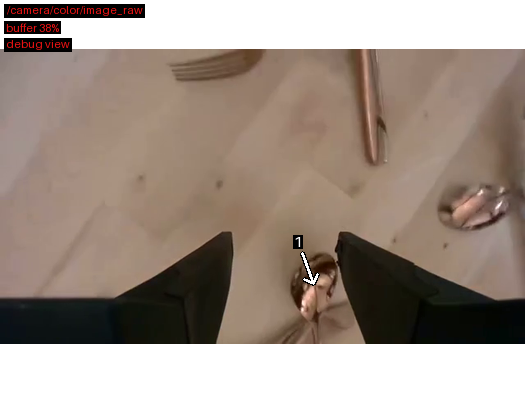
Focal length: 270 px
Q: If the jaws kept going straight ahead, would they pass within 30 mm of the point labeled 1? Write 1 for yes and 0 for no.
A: 0
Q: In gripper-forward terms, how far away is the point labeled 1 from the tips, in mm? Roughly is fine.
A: 61
